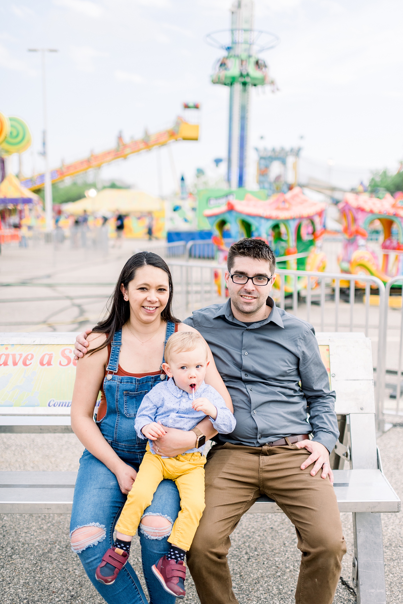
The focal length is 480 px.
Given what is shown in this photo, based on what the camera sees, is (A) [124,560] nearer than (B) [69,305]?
Yes

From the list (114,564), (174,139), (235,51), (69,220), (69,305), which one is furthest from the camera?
(69,220)

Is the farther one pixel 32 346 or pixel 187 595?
pixel 32 346

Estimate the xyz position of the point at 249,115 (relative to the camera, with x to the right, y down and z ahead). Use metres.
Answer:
(2.29, -8.80, 22.77)

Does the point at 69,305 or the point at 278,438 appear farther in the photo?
the point at 69,305

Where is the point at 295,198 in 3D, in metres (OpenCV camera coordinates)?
(2.24, -2.46, 11.47)

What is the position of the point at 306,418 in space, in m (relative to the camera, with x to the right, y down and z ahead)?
(0.54, 0.60, 2.48)

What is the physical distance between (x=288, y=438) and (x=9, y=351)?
1703 millimetres

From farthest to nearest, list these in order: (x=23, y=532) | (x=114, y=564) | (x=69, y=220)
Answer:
(x=69, y=220), (x=23, y=532), (x=114, y=564)

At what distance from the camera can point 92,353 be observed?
2.29 meters

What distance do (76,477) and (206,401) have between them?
2.75ft

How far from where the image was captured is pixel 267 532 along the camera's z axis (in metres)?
2.88

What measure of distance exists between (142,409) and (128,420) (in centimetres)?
15

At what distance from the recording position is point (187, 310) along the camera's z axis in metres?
8.16

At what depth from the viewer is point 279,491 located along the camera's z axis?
2.21m

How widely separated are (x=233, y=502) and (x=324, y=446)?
1.74 ft

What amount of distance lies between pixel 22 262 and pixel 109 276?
6.02 m

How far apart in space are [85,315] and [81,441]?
6501mm

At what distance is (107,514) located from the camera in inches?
79.4

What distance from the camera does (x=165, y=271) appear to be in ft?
7.75

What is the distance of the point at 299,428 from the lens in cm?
240

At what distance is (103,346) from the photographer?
230 centimetres

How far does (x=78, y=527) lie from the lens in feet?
6.40
